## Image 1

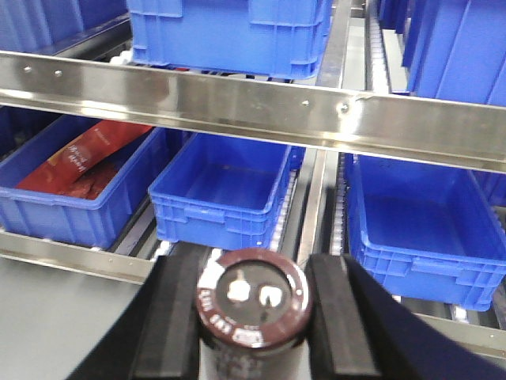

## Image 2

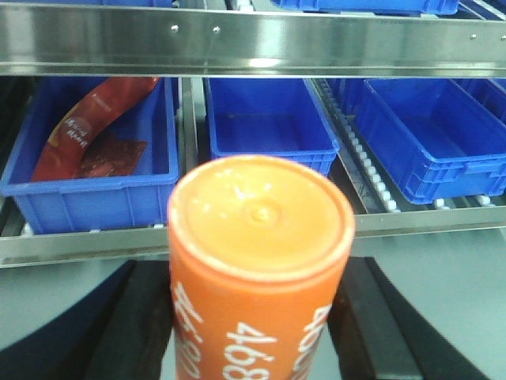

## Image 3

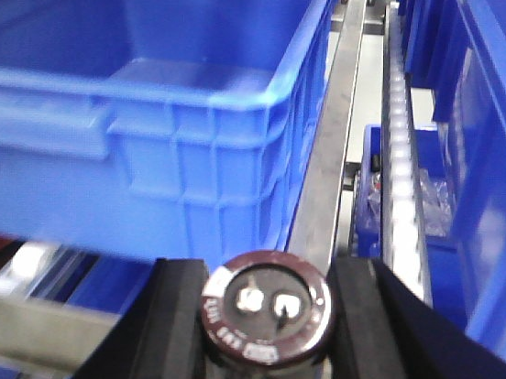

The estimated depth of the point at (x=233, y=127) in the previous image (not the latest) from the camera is 1.355 m.
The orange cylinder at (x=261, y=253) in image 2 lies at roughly 0.086 m from the camera.
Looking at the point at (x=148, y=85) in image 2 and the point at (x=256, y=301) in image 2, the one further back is the point at (x=148, y=85) in image 2.
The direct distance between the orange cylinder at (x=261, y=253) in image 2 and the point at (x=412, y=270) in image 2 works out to 1.335 m.
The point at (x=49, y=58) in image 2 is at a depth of 0.537 m.
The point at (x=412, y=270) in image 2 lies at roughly 1.266 m from the camera.
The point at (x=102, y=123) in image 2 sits 1.124 m from the camera.
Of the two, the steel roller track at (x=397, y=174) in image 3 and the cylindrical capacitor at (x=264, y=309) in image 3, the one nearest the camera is the cylindrical capacitor.
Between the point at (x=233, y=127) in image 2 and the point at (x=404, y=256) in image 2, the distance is 0.724 m.
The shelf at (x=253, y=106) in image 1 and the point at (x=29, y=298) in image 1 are 1.061 m apart.
